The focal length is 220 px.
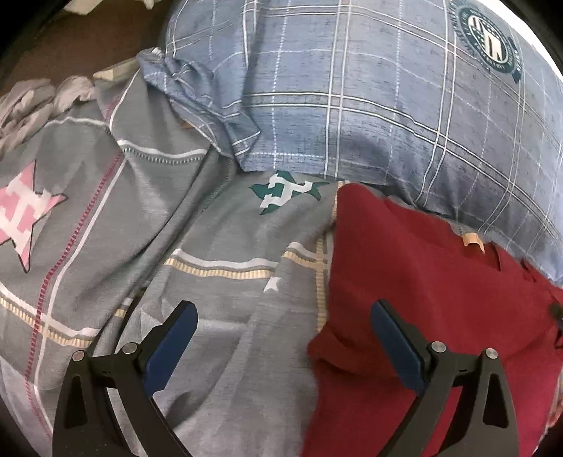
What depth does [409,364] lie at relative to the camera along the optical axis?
6.5 centimetres

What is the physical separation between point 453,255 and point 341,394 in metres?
0.187

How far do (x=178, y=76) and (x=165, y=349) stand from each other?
1.013 ft

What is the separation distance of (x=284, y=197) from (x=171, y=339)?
20.2cm

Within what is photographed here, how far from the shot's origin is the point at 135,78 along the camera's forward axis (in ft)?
0.624

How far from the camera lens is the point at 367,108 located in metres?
0.215

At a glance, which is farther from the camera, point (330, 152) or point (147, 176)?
point (330, 152)

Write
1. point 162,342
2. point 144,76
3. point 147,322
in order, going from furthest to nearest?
point 144,76, point 147,322, point 162,342

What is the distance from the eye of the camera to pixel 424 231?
20.5 centimetres

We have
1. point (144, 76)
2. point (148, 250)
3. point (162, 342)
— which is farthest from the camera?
point (144, 76)

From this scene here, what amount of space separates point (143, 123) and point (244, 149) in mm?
140

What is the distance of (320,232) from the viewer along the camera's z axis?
200 mm

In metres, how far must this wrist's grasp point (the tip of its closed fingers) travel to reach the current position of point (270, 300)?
0.022

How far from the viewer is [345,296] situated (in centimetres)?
14.0

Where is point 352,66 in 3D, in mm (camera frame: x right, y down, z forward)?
(86, -210, 197)

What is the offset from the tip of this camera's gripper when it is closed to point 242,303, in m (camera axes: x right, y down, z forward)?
(-0.031, 0.016, 0.028)

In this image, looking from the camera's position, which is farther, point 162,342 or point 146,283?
point 146,283

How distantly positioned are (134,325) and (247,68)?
0.300 meters

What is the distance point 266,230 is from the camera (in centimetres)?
19.4

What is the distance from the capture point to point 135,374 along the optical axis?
0.049m

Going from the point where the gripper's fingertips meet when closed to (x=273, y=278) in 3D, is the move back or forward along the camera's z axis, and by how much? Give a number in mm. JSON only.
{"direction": "forward", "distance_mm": 29}

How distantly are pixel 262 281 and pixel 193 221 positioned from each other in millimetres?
94

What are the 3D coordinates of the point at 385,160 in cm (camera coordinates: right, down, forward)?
(12.9, -9.7, 24.1)

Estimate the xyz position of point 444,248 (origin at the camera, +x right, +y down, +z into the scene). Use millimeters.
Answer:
(177, 12, 191)

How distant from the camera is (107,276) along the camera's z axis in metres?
0.126

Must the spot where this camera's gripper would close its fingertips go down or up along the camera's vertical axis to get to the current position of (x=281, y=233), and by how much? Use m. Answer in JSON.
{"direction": "up", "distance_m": 0.038}

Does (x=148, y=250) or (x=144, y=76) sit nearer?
(x=148, y=250)
